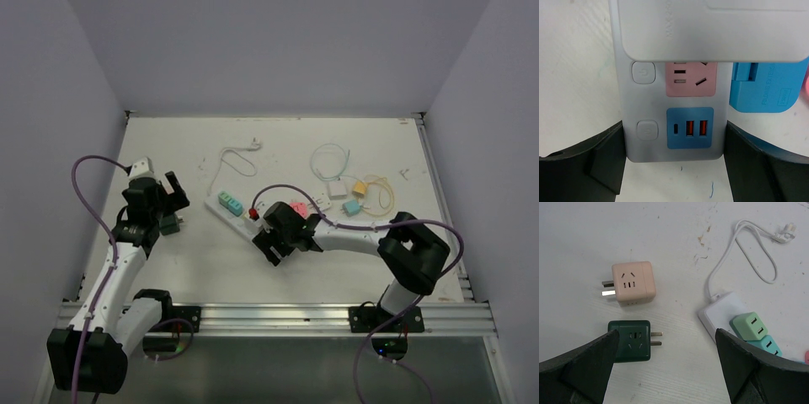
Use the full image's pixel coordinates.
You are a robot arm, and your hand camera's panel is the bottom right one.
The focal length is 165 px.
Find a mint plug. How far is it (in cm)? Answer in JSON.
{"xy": [749, 326], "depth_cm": 25.8}
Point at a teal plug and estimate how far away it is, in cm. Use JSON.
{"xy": [769, 345], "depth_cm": 26.5}
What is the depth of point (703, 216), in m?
0.348
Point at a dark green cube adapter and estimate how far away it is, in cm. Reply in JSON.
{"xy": [629, 341], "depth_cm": 21.9}
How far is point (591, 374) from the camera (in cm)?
9.7
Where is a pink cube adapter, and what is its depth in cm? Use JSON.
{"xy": [633, 282], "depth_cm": 23.4}
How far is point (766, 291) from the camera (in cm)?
35.5
